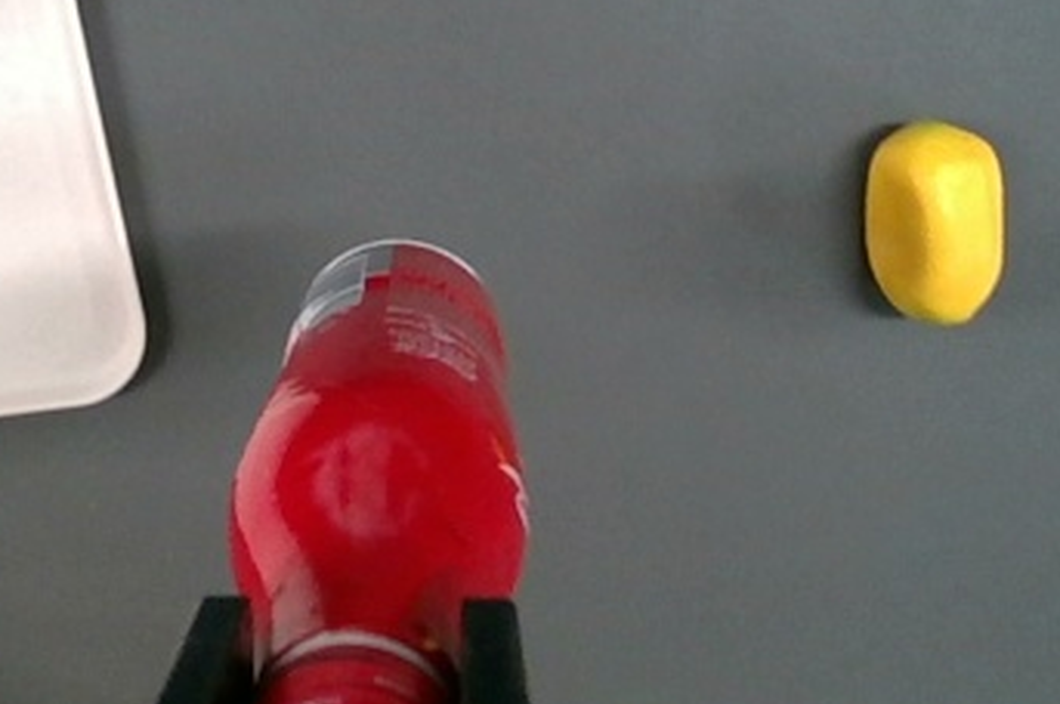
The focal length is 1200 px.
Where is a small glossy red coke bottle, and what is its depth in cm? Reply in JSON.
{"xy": [372, 551], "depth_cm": 16.3}
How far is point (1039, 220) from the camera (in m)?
0.493
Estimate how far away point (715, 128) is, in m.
0.477
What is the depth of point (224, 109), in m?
0.469
